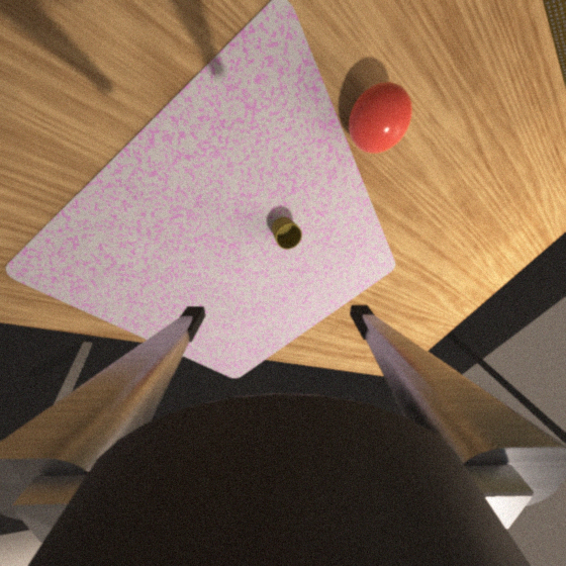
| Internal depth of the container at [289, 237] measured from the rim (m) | 0.027 m |
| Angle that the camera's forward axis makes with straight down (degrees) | 40 degrees |
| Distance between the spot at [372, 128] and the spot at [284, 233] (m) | 0.160 m |
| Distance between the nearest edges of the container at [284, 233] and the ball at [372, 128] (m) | 0.113 m |
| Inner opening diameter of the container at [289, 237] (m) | 0.034 m |
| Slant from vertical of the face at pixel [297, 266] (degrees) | 90 degrees |
